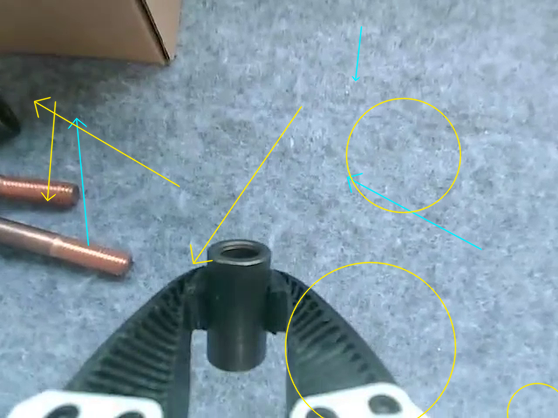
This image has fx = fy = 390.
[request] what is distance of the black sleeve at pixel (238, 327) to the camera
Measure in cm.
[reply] 11.7
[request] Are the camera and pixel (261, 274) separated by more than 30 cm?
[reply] no
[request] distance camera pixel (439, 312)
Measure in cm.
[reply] 16.3
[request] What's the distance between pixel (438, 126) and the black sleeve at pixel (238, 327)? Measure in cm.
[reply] 12.4
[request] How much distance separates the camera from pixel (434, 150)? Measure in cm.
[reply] 17.5
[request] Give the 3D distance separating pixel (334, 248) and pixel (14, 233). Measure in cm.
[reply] 13.1
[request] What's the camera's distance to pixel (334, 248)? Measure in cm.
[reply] 16.8
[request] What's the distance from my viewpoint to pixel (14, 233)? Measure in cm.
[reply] 16.0
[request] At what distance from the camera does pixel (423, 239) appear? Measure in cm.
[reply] 16.8
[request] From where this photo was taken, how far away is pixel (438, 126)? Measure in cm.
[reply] 17.6
